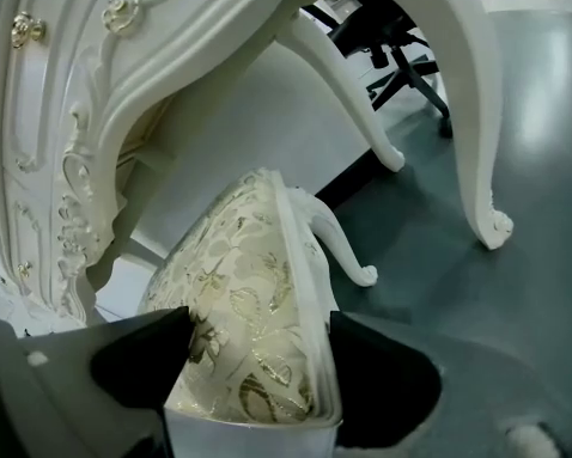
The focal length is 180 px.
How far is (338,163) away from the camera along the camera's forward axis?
1.964 ft

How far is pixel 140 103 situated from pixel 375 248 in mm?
581

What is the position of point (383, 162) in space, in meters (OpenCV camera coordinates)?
(0.332, -0.221, 0.566)

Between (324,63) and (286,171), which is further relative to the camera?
(286,171)

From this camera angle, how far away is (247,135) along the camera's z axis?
19.41 inches

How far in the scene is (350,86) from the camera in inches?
14.57

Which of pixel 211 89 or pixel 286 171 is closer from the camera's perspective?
pixel 211 89

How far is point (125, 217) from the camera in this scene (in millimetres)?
467

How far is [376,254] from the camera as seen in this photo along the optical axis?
504 mm

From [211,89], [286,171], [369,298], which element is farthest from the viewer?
[286,171]

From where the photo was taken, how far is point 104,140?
0.10 metres

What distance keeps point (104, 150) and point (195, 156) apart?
44.0cm

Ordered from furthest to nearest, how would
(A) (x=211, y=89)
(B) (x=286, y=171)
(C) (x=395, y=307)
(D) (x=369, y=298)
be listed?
1. (B) (x=286, y=171)
2. (D) (x=369, y=298)
3. (C) (x=395, y=307)
4. (A) (x=211, y=89)

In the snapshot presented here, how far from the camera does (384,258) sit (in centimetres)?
48.1

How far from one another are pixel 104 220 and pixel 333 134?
1.974 ft

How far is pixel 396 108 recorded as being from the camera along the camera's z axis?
71.4cm

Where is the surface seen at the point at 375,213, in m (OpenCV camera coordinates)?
(0.289, -0.049, 0.570)

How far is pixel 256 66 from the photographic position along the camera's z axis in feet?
1.25

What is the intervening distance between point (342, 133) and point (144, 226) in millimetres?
816

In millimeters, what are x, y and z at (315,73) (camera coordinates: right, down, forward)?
(96, -434, 419)

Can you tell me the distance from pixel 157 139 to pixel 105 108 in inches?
14.62

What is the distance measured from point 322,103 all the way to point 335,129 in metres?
0.09

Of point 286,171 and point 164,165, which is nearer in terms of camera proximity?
point 164,165
